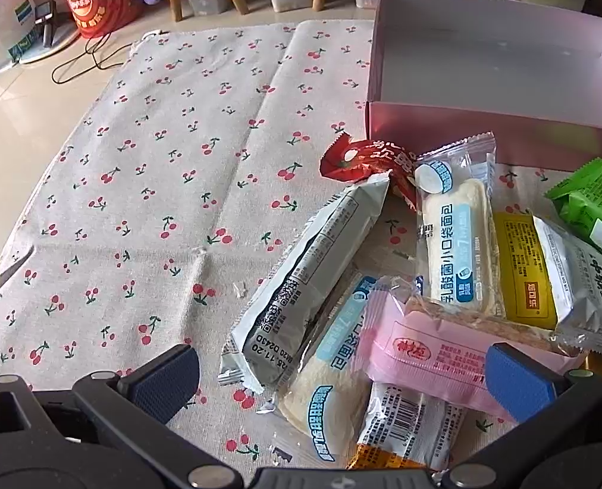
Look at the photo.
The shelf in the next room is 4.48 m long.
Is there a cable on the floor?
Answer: Yes, a thin dark one.
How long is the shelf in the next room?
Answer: 4.48 m
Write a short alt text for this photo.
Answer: A robot gripper reaches toward a pile of wrapped snacks on a table with a cherry-print cloth.
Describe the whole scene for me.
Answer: A pile of packaged snacks in assorted colours lies on a table covered with a pale cloth printed with red cherries. An open box stands behind the snacks, and a black gripper with blue pads shows along the bottom edge. Part of a tiled floor with a few items on it is visible at the top left.
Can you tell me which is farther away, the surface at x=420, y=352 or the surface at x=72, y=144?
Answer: The surface at x=72, y=144
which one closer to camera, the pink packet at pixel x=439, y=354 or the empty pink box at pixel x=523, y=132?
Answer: The pink packet
